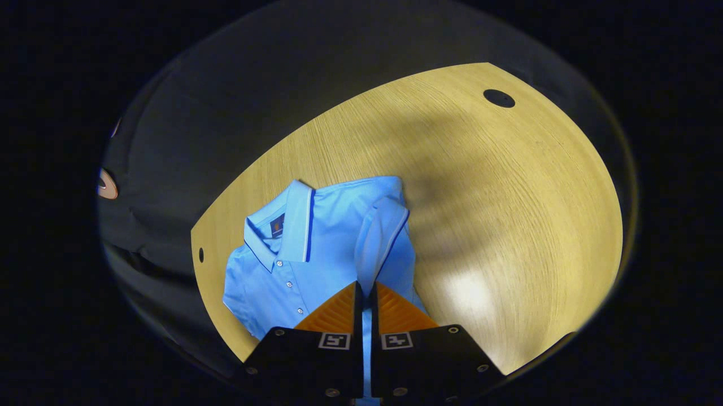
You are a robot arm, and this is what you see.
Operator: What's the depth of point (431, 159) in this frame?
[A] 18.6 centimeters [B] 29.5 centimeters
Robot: [A] 18.6 centimeters
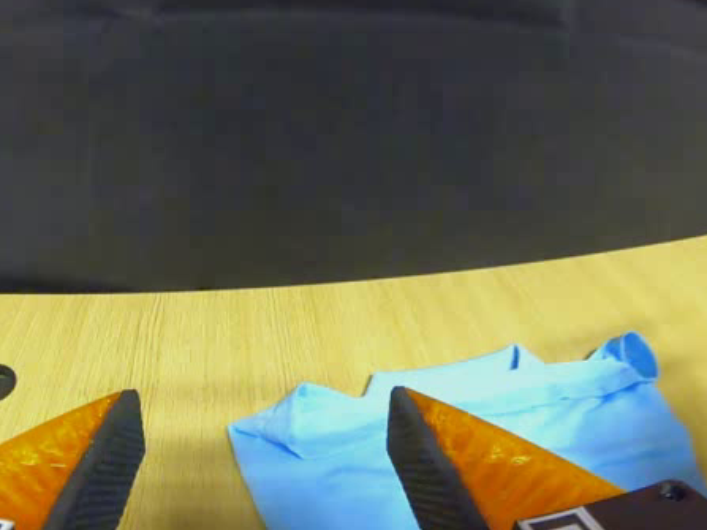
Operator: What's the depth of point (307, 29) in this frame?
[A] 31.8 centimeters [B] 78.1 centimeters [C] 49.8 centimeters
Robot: [A] 31.8 centimeters
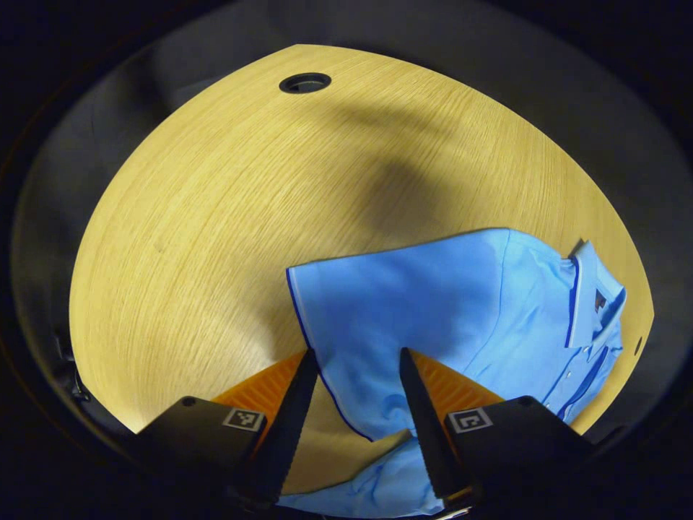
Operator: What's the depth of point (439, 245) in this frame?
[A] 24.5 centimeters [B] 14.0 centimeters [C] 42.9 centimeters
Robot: [B] 14.0 centimeters
